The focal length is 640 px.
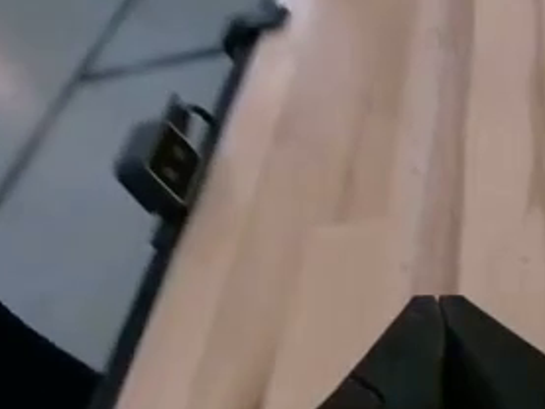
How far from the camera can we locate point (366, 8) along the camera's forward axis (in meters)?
0.507

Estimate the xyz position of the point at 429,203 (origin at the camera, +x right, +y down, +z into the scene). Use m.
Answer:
(0.088, -0.001, 0.347)

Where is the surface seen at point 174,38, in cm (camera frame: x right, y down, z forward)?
(-36.2, -63.3, 252.6)

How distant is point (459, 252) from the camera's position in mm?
317

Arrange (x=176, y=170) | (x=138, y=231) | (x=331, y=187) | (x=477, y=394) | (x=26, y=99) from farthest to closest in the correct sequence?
(x=26, y=99) > (x=138, y=231) > (x=176, y=170) > (x=331, y=187) > (x=477, y=394)

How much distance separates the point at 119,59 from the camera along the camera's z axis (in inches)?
102.98

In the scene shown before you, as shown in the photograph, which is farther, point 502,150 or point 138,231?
point 138,231

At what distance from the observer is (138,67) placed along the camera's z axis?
2492 mm

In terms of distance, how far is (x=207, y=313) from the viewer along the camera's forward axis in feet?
1.215

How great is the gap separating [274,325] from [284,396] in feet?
0.140

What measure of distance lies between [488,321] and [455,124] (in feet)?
1.008

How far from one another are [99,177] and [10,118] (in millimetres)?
775

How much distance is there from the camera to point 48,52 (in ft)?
9.622

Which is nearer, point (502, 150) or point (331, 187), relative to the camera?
point (502, 150)

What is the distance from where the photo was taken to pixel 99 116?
2364 millimetres

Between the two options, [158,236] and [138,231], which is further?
[138,231]

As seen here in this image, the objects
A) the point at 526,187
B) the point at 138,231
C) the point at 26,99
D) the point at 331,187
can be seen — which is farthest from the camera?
the point at 26,99

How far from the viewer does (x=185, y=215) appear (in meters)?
0.433

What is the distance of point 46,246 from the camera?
1.997 m

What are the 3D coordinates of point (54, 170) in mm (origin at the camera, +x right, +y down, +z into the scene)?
(-718, -114, 2276)

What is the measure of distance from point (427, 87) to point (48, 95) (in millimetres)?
2470

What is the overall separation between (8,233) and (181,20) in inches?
40.49

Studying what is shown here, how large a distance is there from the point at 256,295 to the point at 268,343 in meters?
0.033
